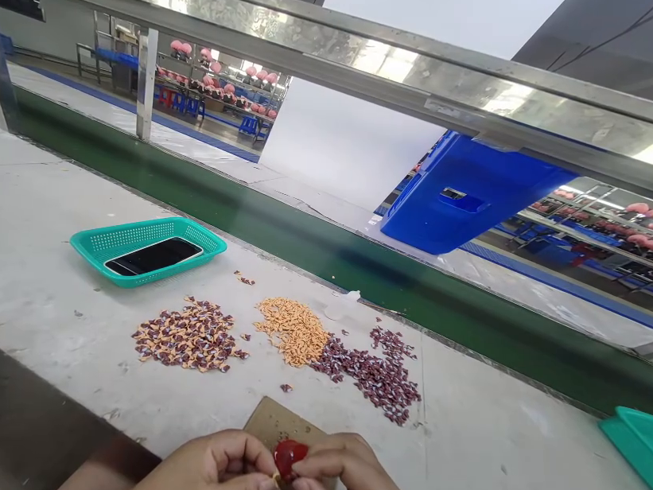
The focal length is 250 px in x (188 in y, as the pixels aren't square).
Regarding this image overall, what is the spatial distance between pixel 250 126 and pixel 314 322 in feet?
19.030

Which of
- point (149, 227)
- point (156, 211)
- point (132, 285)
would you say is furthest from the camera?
point (156, 211)

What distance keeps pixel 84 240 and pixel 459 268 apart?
1.147 meters

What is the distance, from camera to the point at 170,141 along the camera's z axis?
1.042 metres

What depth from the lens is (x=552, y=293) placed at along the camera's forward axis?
4.208 ft

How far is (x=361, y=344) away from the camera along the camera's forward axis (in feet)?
1.491

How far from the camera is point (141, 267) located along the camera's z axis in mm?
728

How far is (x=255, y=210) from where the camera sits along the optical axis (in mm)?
772

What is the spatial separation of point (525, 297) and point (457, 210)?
508mm

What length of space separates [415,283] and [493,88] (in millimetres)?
583

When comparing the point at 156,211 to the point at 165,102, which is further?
the point at 165,102

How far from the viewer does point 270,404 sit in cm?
29.2

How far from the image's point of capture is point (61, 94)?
99.7 centimetres

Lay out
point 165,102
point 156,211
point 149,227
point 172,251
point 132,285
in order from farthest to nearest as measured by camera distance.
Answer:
1. point 165,102
2. point 172,251
3. point 156,211
4. point 149,227
5. point 132,285

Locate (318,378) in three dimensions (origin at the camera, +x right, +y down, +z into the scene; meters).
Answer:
(-0.013, 0.253, 0.358)

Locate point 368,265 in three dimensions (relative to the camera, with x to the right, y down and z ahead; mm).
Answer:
(112, 78, 755)

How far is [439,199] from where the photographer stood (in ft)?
3.261

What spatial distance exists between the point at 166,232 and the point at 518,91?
0.579 meters

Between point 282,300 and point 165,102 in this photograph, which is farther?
point 165,102

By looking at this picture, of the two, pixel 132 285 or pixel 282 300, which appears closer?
pixel 132 285

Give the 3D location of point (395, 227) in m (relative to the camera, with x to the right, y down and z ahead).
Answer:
(0.256, -0.089, 1.068)

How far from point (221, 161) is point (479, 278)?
1209 mm

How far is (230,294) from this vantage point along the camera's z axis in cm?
41.7
